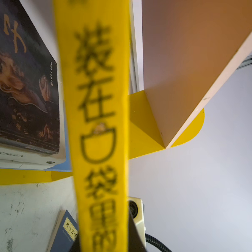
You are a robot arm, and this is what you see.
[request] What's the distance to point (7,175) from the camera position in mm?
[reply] 302 millimeters
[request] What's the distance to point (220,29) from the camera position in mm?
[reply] 105 millimeters
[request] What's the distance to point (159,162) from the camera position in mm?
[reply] 682 millimeters
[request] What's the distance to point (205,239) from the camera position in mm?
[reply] 595 millimeters
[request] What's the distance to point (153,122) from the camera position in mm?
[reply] 464 millimeters
